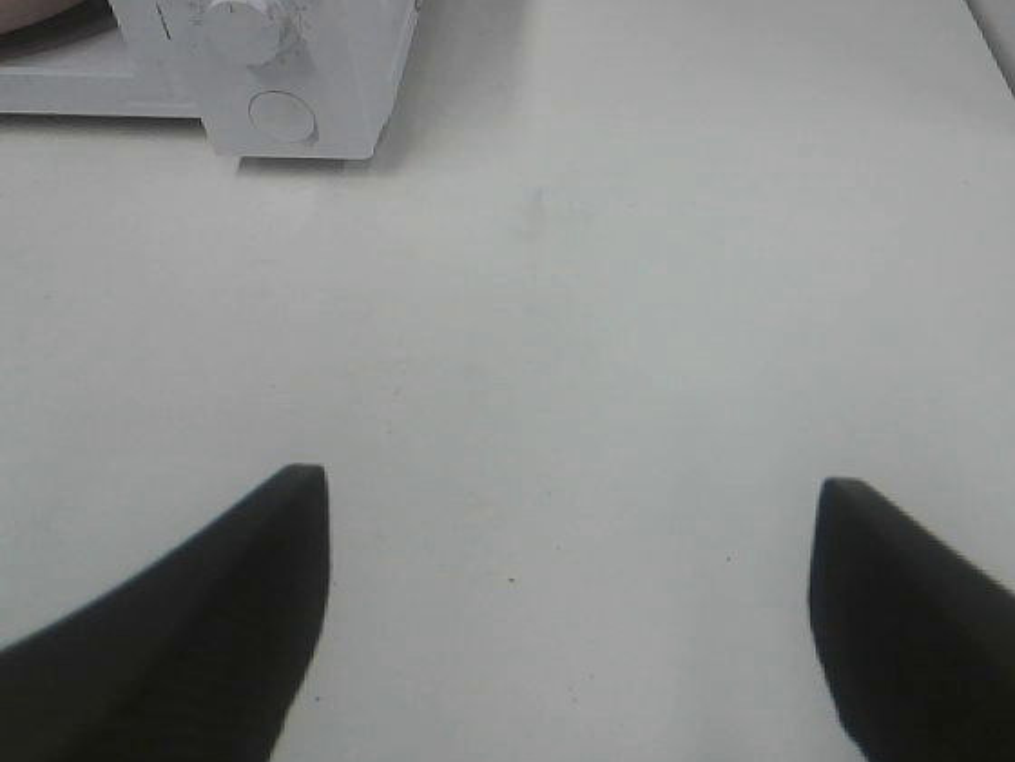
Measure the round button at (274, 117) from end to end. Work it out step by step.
Physical size ≈ 3.5 cm
Edges: (251, 117), (314, 117)
Size in the image = 314 - 251 = 63 px
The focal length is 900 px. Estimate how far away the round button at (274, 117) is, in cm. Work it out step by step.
Depth = focal length · physical size / size in the image = 900 · 3.5 / 63 = 50.0 cm
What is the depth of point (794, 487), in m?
0.393
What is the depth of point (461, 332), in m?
0.454
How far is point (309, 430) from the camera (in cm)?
41.6
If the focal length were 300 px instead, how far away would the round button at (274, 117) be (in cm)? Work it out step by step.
Depth = focal length · physical size / size in the image = 300 · 3.5 / 63 = 16.7 cm
